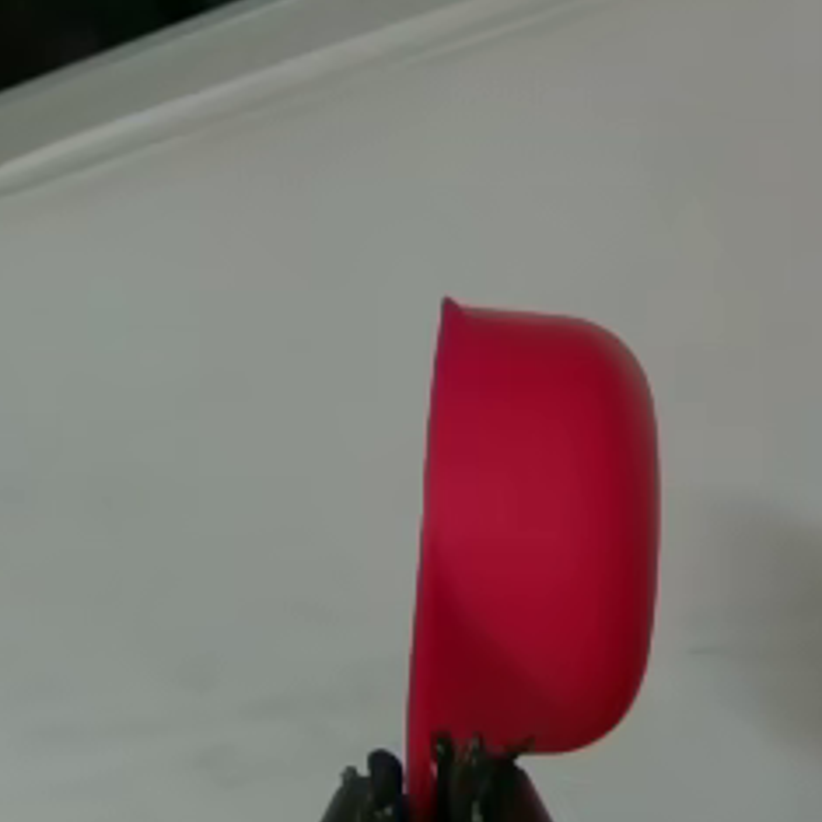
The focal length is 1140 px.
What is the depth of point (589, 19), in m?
0.298
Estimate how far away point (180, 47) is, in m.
0.352
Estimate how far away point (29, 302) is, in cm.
37.9
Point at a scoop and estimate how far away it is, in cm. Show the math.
Pixel: (536, 575)
Edge pixels: (421, 567), (651, 584)
Apparent size = √((651 - 421)² + (584 - 567)²) = 231 px
Real size ≈ 2.2 cm
Depth = focal length × real size / apparent size = 1140 × 2.2 / 231 = 10.9 cm
